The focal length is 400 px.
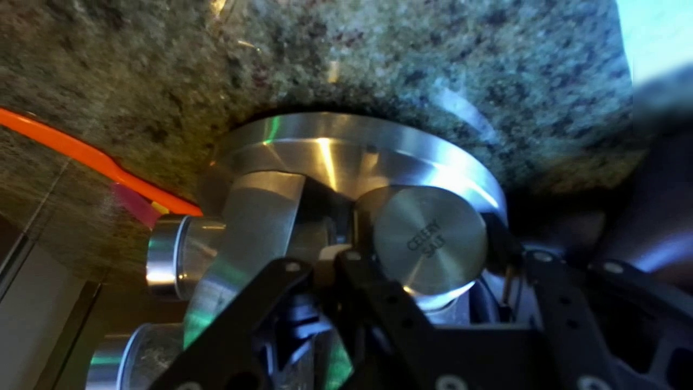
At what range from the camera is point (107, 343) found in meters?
0.168

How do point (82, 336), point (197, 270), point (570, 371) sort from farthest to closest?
point (82, 336), point (197, 270), point (570, 371)

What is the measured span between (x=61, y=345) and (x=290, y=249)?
536 millimetres

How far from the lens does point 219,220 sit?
8.08 inches

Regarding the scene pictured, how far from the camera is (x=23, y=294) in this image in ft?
1.914

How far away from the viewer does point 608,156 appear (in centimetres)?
20.2

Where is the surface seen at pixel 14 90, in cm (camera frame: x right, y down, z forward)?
(-18.5, -5.9, 22.0)

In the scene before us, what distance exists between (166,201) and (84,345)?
384 millimetres

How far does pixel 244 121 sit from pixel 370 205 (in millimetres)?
83

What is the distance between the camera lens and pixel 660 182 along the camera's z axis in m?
0.178

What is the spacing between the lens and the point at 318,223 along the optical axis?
0.209 meters

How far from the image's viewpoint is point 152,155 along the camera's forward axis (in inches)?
10.25

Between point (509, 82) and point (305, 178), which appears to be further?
point (305, 178)

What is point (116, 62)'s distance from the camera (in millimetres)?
191

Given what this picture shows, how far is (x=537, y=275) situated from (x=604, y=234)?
12.2 cm

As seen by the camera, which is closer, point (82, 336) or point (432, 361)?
point (432, 361)

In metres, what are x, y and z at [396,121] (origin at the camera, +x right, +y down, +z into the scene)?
(0.024, -0.038, 0.201)

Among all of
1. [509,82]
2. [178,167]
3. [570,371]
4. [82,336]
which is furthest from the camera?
[82,336]

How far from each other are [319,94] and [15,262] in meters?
0.655

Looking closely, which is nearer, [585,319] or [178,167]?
[585,319]

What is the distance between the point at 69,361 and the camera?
20.97 inches

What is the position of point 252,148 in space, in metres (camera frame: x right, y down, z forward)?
(-0.047, -0.023, 0.193)

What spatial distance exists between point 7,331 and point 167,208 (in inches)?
17.73
